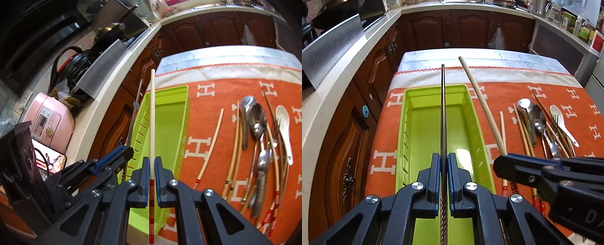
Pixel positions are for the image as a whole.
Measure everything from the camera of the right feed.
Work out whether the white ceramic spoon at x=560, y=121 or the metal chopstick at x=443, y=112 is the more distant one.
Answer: The white ceramic spoon is further away.
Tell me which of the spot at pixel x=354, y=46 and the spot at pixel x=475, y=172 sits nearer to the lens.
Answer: That's the spot at pixel x=475, y=172.
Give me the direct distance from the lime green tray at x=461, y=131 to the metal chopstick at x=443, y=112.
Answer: 4.5 in or so.
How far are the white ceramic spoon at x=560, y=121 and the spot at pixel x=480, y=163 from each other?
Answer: About 9.0 in apart.
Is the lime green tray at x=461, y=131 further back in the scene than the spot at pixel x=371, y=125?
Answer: no
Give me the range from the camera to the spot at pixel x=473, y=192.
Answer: It's roughly 3.0 in from the lens.
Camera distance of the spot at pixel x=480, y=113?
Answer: That's 11.3 in.
